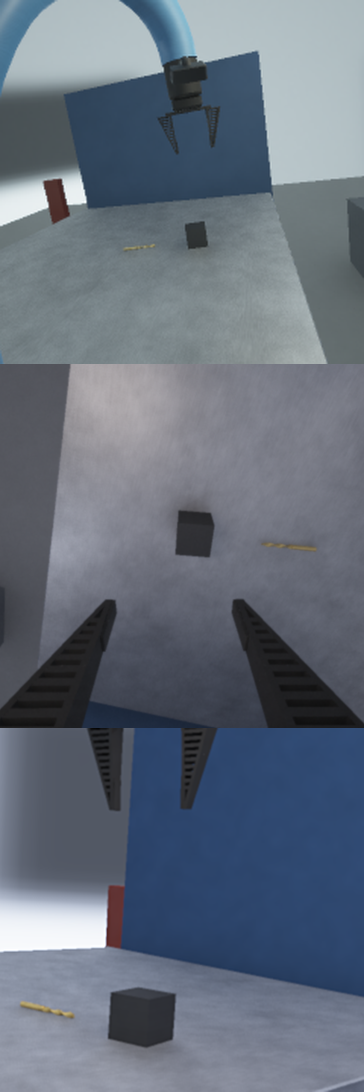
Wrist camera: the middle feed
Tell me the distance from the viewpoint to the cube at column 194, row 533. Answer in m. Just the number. 0.326
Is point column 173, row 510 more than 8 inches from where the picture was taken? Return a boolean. True
